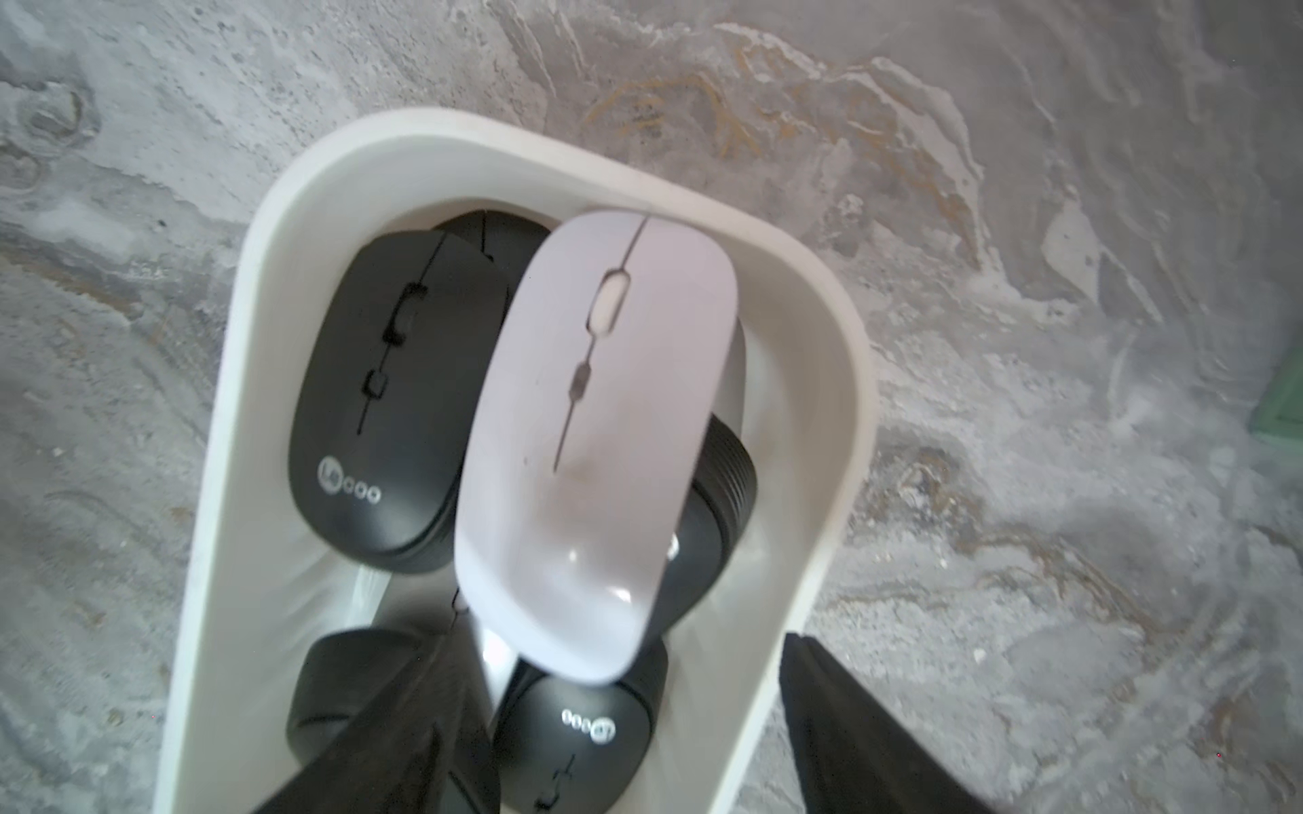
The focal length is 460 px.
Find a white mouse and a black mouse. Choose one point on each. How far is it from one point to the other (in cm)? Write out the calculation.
White mouse: pixel (617, 329), depth ≈ 10.4 cm
Black mouse: pixel (572, 733), depth ≈ 17.3 cm
Gap in the image plane ≈ 13.4 cm
Depth gap = 17.3 - 10.4 = 6.9 cm
Total distance = sqrt(gap in the image plane^2 + depth gap^2) = sqrt(13.4^2 + 6.9^2) = 15.1 cm
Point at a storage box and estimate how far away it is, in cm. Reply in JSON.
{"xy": [409, 167], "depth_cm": 11.6}
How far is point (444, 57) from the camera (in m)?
0.162
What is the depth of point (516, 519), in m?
0.104
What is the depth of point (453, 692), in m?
0.091
